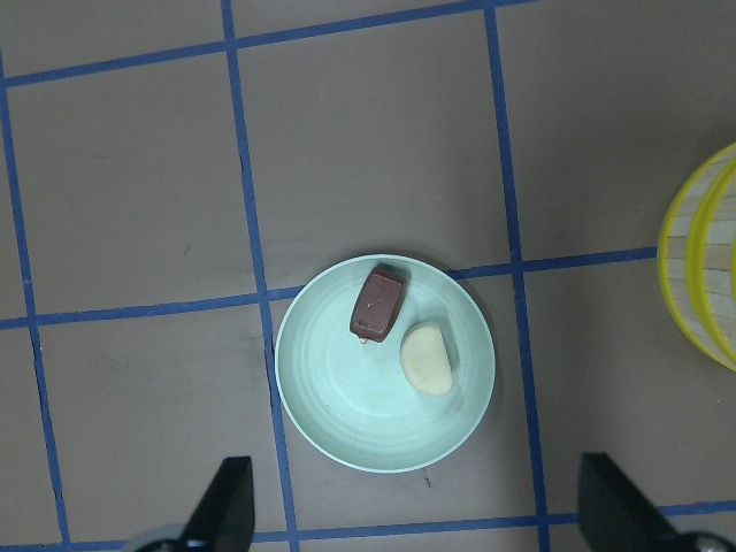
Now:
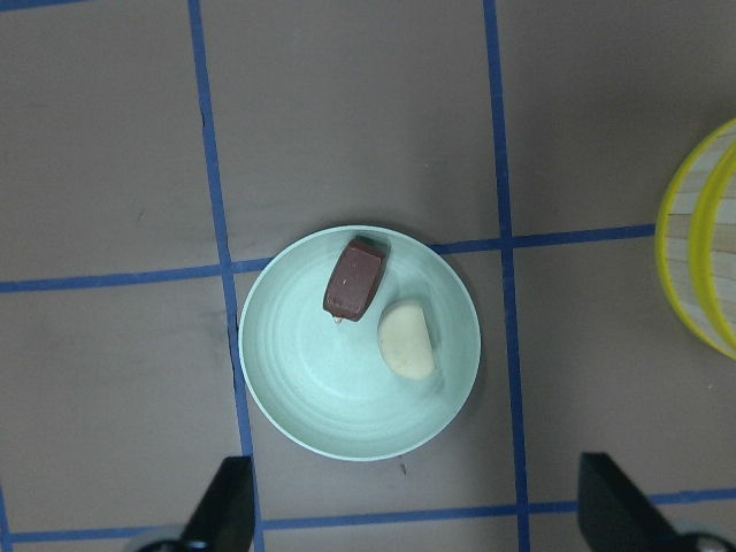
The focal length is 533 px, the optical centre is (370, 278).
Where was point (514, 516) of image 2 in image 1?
[535, 527]
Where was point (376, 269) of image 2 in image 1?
[397, 294]
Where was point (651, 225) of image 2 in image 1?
[653, 248]
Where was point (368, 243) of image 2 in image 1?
[390, 270]
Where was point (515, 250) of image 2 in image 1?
[526, 274]
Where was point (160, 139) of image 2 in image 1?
[204, 183]
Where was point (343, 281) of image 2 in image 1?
[367, 305]
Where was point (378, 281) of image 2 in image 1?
[400, 305]
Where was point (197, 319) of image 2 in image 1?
[237, 343]
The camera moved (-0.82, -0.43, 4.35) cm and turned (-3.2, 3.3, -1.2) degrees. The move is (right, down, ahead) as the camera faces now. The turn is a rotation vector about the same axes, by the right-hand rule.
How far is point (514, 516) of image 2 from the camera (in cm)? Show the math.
In image 1: (535, 527)
Lens distortion: small
Without the rotation = (535, 527) rotated by (3.2, -3.3, 1.2) degrees = (494, 491)
Parallax in y = 491 - 516 = -25 px
Pixels from centre = 491 - 278 = 213 px
Depth = (focal length * move down - pixels from centre * move ahead) / parallax = (533 * (-0.43) - 213 * 4.35) / (-25) = (-229.19 - 926.55) / (-25) = -1155.74 / (-25) = 46.2 cm
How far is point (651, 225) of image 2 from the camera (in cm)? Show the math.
In image 1: (653, 248)
Lens distortion: small
Without the rotation = (653, 248) rotated by (3.2, -3.3, 1.2) degrees = (617, 225)
Parallax in x = 617 - 651 = -34 px
Pixels from centre = 617 - 370 = 247 px
Depth = (focal length * move right - pixels from centre * move ahead) / parallax = (533 * (-0.82) - 247 * 4.35) / (-34) = (-437.06 - 1074.45) / (-34) = -1511.51 / (-34) = 44.5 cm
